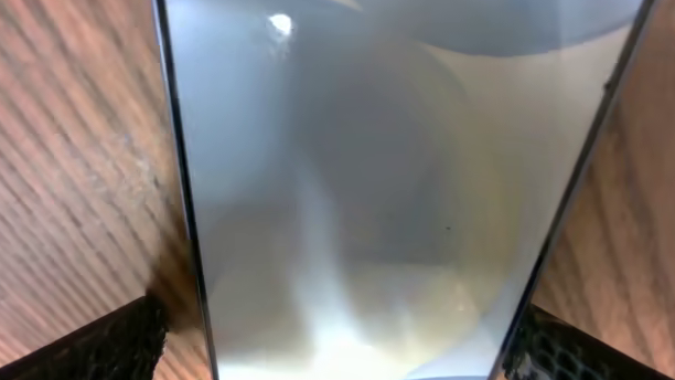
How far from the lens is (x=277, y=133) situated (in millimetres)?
76

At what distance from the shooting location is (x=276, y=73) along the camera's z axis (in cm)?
7.0

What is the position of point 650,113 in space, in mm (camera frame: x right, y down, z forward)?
(62, -15, 71)

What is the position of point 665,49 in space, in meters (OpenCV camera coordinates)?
(0.061, -0.026, 0.066)

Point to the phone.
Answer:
[392,191]

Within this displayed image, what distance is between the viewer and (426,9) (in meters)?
0.07

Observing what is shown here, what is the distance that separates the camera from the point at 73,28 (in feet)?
0.21

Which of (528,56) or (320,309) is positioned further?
(320,309)

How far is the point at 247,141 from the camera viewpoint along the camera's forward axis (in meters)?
0.08

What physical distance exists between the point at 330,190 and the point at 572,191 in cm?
5.4

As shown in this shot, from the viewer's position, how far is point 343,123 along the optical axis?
0.07 metres

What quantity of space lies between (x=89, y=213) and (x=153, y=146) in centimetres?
2.6

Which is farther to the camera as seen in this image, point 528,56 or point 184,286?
point 184,286

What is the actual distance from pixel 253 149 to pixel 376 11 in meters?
0.04

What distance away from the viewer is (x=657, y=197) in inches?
3.12

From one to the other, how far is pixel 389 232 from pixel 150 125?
58mm

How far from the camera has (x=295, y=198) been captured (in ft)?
0.27

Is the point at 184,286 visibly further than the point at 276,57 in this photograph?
Yes
